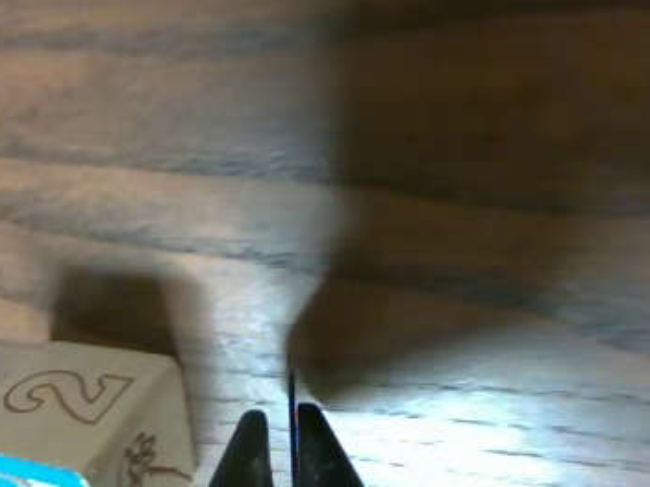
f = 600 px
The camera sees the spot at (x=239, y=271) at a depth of 9.8cm.
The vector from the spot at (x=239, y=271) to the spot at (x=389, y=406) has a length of 3.3cm.
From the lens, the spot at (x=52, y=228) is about 10.3cm away.
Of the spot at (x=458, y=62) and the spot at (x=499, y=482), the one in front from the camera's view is the spot at (x=458, y=62).
